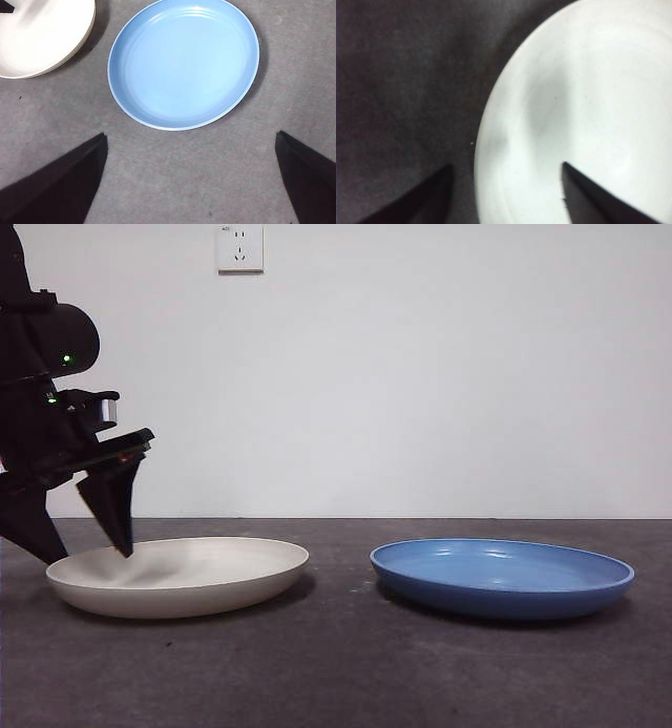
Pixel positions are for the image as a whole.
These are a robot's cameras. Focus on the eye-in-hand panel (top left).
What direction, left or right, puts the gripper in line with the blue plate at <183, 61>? The lateral correction needed for the blue plate at <183, 61> is to the left.
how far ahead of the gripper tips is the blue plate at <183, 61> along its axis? Ignoring sideways offset, the blue plate at <183, 61> is ahead of the fingertips along the tool axis by 0.263 m.
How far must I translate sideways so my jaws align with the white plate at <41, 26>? The lateral move that lines the hand up with the white plate at <41, 26> is 0.236 m left.
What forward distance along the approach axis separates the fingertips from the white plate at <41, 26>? Along the gripper's pointing direction, the white plate at <41, 26> lies ahead of the fingertips by 0.345 m.
